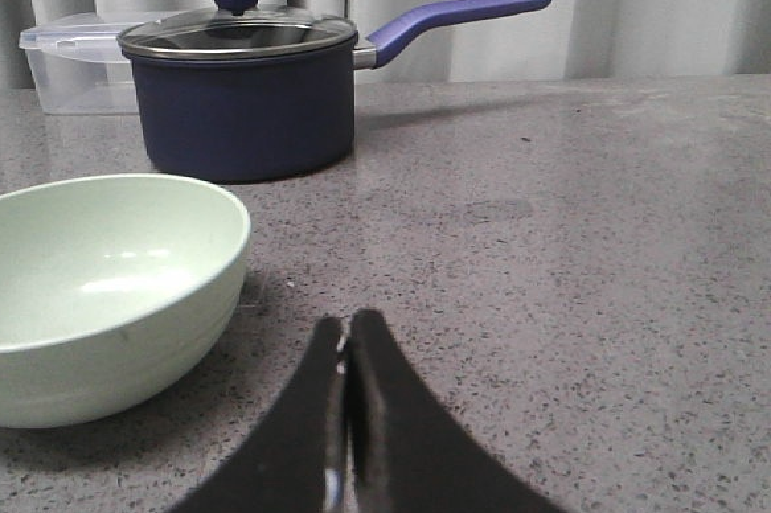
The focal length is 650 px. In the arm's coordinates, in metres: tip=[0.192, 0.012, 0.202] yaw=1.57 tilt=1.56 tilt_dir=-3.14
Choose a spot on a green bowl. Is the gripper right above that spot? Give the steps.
Green bowl: at (77, 287)
Going straight down, the gripper lands: below the picture
Offset right in the picture: about -0.133 m
Offset up in the picture: about 0.165 m
Picture right, in the arm's axes = (cos(yaw), sin(yaw)) = (cos(1.57), sin(1.57)) = (0.001, 1.000)
Picture up, in the arm's axes = (-sin(yaw), cos(yaw)) = (-1.000, 0.001)
Move = offset right * picture right + offset up * picture up = -0.133 * (0.001, 1.000) + 0.165 * (-1.000, 0.001) = (-0.165, -0.133) m
Goal = tip + move = (0.192, 0.012) + (-0.165, -0.133) = (0.027, -0.121) m
Length of the move = sqrt((-0.165)^2 + (-0.133)^2) = 0.212 m
Lined up (within 0.02 m)? 0.212 >= 0.02, so no
